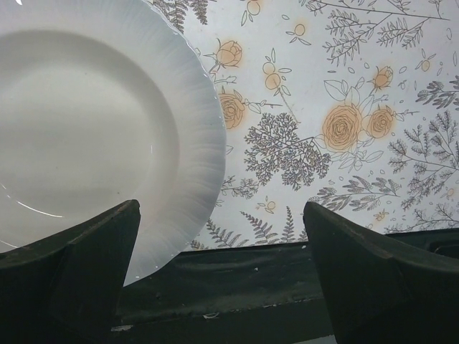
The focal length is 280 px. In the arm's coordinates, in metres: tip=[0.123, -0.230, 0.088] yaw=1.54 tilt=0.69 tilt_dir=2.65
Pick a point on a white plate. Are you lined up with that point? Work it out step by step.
White plate: pixel (112, 118)
Going straight down, the gripper lands at: (203, 189)
Offset right in the picture ≈ -0.050 m
Offset up in the picture ≈ 0.043 m
Picture right, in the arm's axes = (cos(yaw), sin(yaw)) = (cos(1.54), sin(1.54)) = (0.031, 1.000)
Picture up, in the arm's axes = (-sin(yaw), cos(yaw)) = (-1.000, 0.031)
Move = offset right · picture right + offset up · picture up = -0.050 · (0.031, 1.000) + 0.043 · (-1.000, 0.031) = (-0.045, -0.049) m
Target = tip + move = (0.123, -0.230) + (-0.045, -0.049) = (0.078, -0.279) m
Length of the move = √((-0.045)² + (-0.049)²) = 0.067 m
Lined up (within 0.02 m)? 0.067 ≥ 0.02, so no
